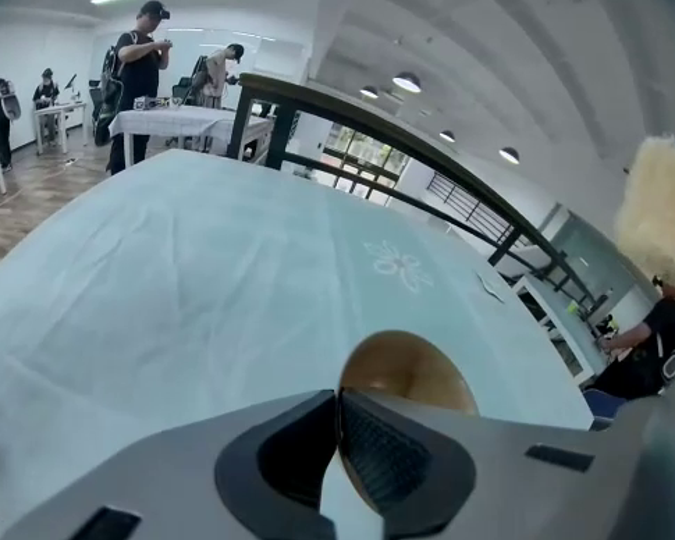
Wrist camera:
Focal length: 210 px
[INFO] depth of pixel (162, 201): 279 millimeters
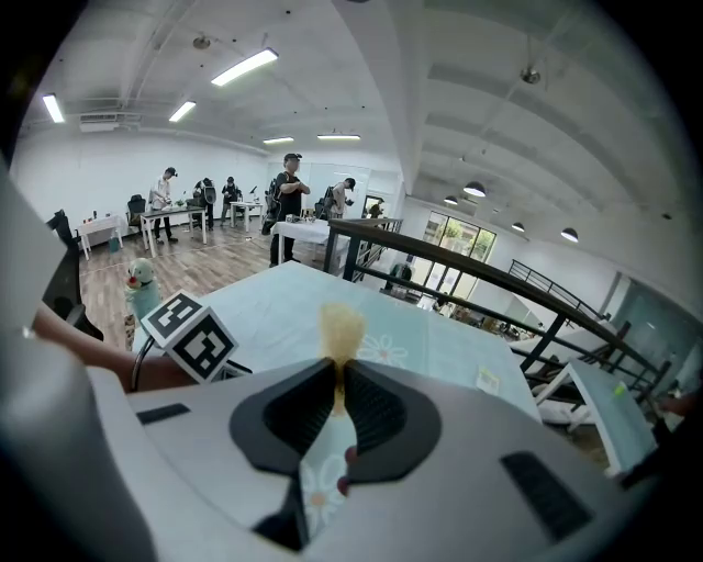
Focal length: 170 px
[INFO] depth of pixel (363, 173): 4296 millimeters
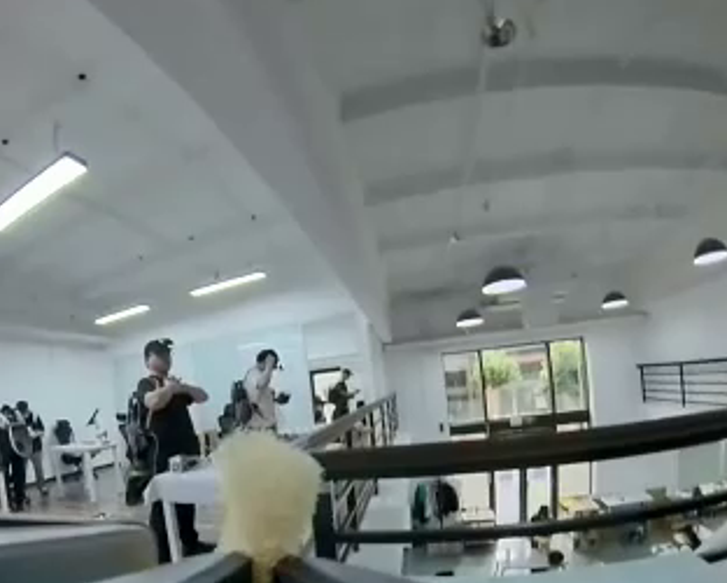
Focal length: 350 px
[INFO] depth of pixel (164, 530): 1563 millimeters
